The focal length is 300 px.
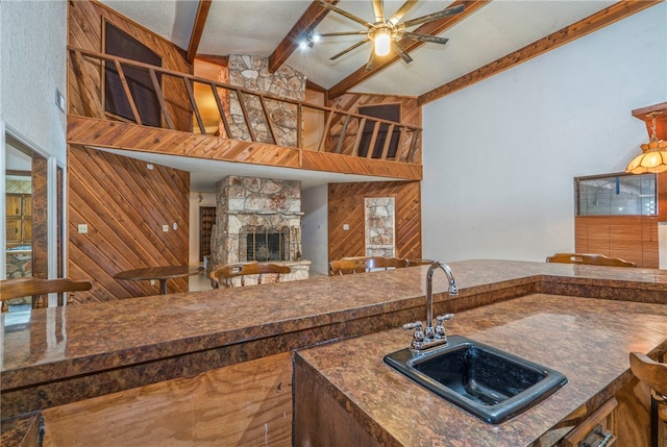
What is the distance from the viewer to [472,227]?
522cm

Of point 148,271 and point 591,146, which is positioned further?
point 591,146

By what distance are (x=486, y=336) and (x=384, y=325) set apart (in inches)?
15.7

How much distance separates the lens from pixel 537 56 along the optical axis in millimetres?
4418

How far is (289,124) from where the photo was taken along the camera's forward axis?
5.89 meters

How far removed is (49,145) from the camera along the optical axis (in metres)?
2.67

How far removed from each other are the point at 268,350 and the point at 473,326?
867 millimetres

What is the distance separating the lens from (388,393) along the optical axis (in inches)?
30.7

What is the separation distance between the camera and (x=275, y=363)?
1011 mm

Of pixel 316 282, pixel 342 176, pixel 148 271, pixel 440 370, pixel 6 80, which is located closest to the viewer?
pixel 440 370

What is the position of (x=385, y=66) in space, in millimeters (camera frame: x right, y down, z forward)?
(910, -2775, 5230)

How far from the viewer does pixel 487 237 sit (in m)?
5.00

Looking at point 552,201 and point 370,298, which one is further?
point 552,201

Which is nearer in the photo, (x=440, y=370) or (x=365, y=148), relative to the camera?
(x=440, y=370)

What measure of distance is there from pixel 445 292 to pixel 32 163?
137 inches

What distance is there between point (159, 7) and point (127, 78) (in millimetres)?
1065

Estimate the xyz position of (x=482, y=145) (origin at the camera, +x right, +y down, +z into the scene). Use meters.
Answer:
(2.56, -1.35, 5.11)

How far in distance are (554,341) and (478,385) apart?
34cm

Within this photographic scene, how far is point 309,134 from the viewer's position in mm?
7184

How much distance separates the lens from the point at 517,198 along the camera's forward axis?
4625 millimetres

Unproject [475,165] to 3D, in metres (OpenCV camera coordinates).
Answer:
(2.49, -1.02, 5.20)

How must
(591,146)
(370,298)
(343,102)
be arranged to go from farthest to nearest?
(343,102), (591,146), (370,298)

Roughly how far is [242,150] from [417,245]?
3893mm
